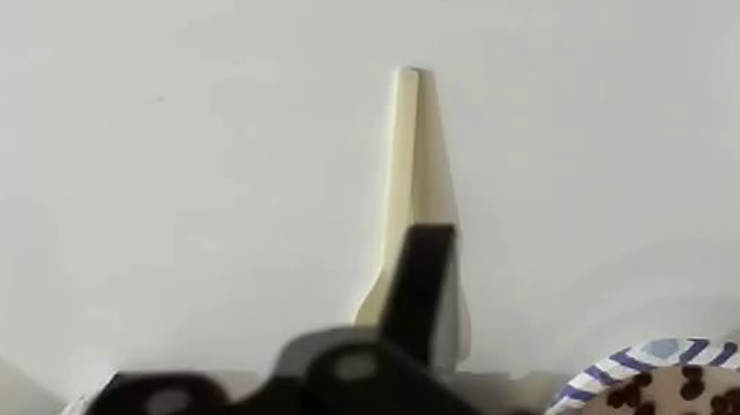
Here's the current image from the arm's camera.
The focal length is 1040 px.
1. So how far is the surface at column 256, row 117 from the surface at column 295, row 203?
0.043m or so.
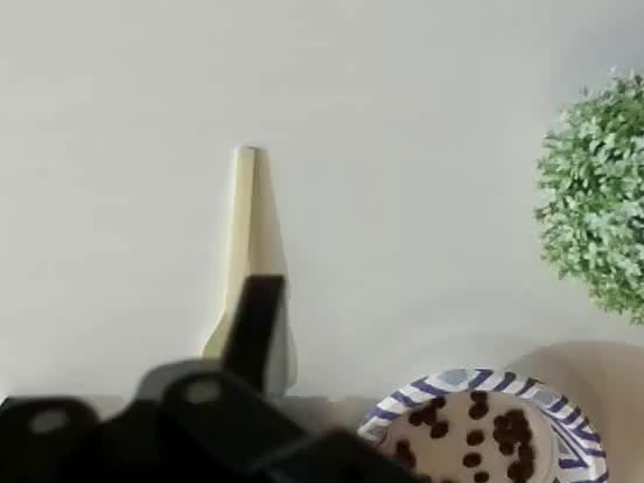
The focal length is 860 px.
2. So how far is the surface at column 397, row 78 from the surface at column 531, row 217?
0.105m or so.
